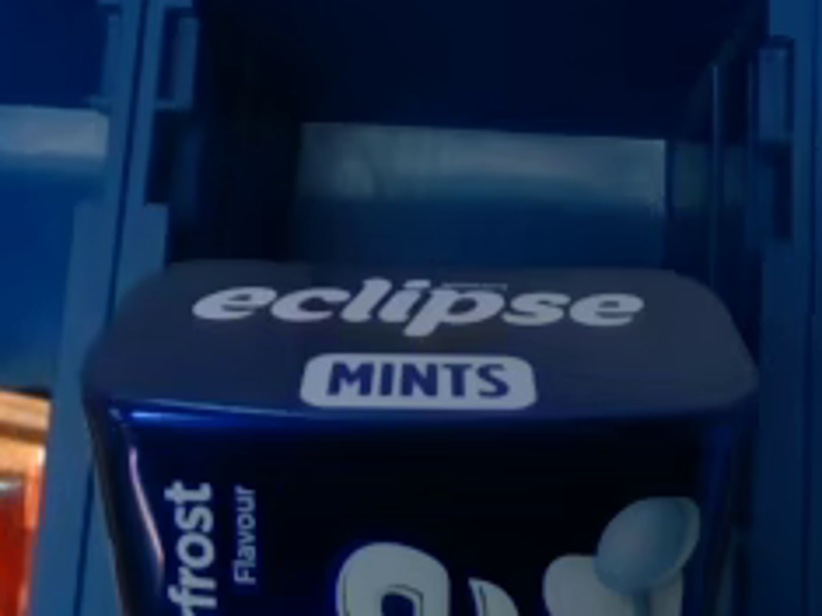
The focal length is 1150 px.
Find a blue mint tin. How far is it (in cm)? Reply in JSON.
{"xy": [428, 523], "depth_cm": 6.1}
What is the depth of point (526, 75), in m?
0.217
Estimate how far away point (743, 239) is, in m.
0.176
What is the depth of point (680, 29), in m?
0.192
